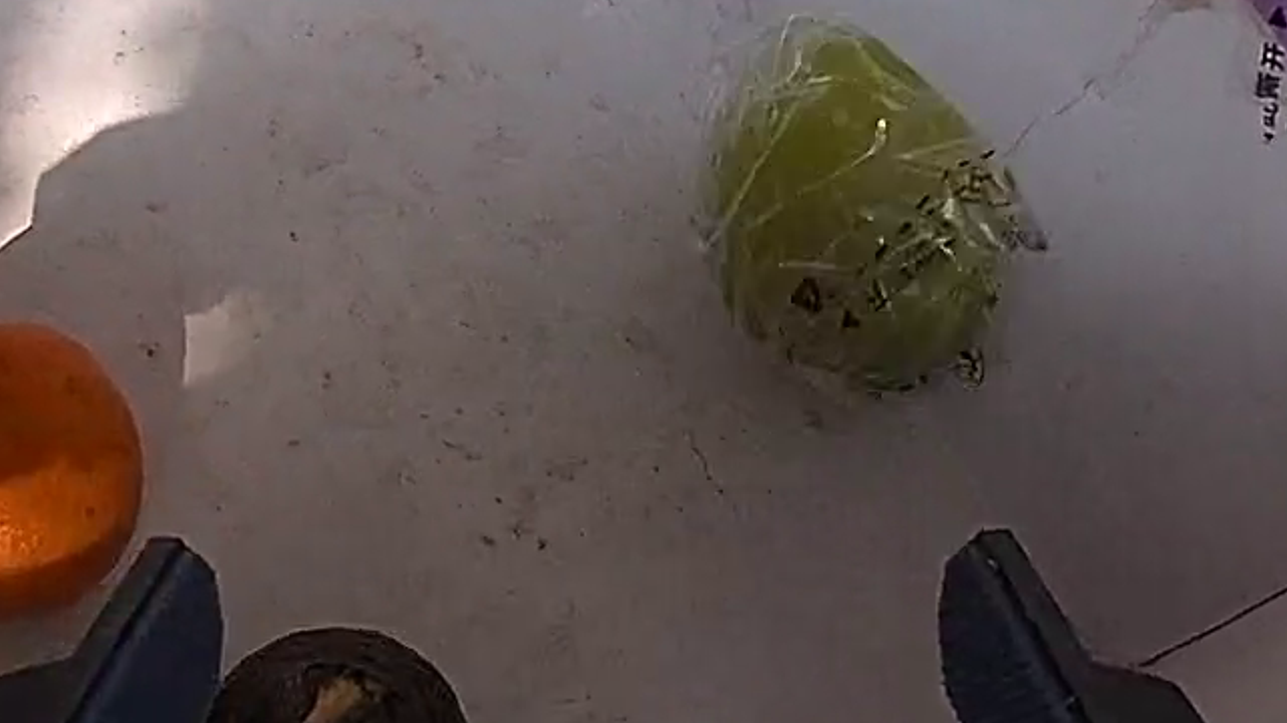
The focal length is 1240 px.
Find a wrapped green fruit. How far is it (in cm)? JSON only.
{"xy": [862, 221], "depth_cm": 19.4}
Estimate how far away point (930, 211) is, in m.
0.195
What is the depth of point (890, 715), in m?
0.200
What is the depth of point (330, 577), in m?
0.187
